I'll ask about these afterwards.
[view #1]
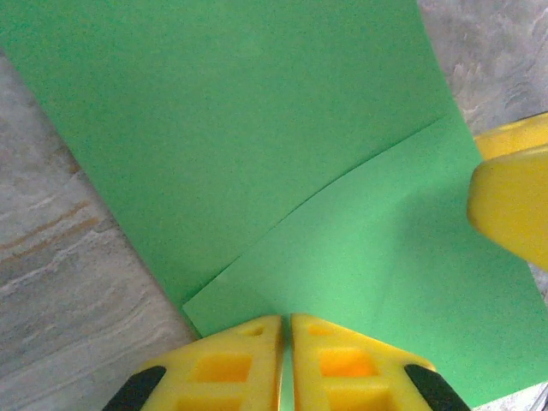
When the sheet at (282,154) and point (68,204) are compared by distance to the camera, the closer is point (68,204).
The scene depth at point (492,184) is 7.2 cm.
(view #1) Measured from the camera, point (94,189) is 6.4 cm away.
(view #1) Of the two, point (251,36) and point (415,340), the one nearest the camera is point (251,36).
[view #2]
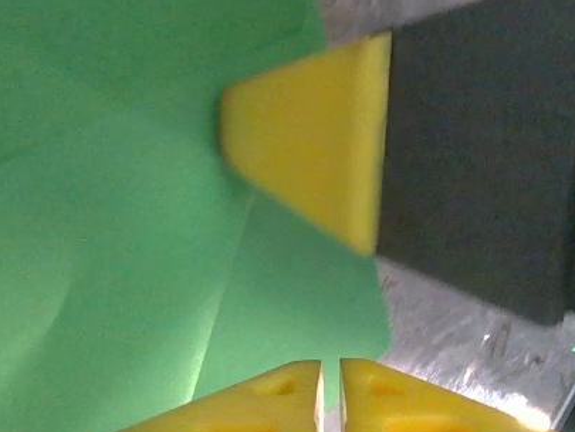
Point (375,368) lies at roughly 8.5 cm from the camera.
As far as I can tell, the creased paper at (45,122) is 9.1 cm from the camera.
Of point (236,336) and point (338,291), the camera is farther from point (338,291).
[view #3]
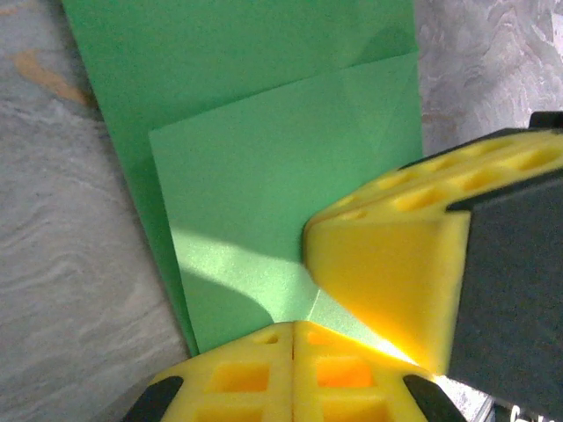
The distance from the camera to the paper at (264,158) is 7.9 cm.
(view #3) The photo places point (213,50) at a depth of 6.8 cm.
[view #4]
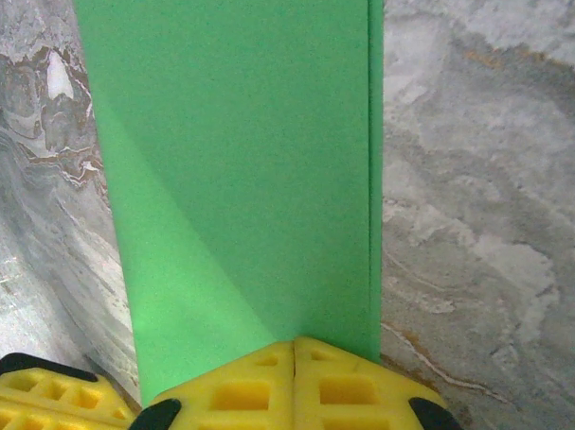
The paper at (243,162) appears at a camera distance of 9.3 cm.
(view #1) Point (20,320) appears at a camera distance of 6.1 cm.
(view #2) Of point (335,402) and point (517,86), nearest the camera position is point (517,86).
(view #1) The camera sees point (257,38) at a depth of 7.4 cm.
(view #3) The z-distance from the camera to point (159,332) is 7.0 cm.
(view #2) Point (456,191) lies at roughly 8.6 cm from the camera.
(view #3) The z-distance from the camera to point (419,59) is 11.4 cm.
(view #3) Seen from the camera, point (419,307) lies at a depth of 6.7 cm.
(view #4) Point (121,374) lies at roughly 16.2 cm from the camera.
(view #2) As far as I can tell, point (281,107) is 9.6 cm from the camera.
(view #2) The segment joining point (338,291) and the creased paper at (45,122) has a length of 8.5 cm.
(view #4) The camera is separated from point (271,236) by 9.2 cm.
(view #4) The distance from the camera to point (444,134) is 6.4 cm.
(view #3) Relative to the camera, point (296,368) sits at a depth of 6.5 cm.
